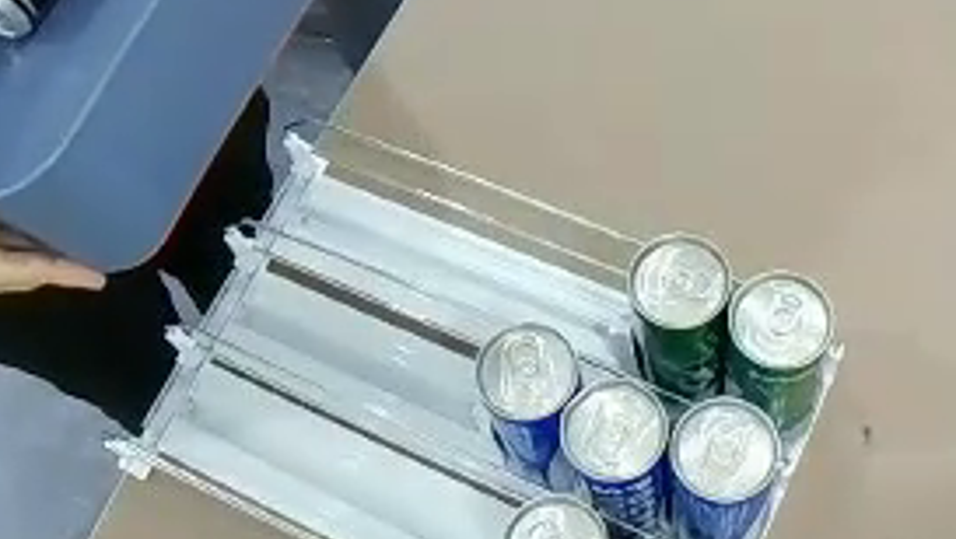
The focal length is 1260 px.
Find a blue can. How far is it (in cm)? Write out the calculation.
Location: (614, 425)
Edge pixels: (569, 463), (663, 463)
Size in the image = 663 − 569 = 94 px
Real size ≈ 4.5 cm
Distance = focal length × real size ÷ size in the image = 1260 × 4.5 ÷ 94 = 60.3 cm
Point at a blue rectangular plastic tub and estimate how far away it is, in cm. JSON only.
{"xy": [85, 127], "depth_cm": 49.1}
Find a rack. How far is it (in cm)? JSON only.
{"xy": [320, 407], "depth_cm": 76.4}
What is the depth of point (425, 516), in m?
0.73
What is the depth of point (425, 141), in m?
0.83
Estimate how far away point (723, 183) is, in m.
0.80
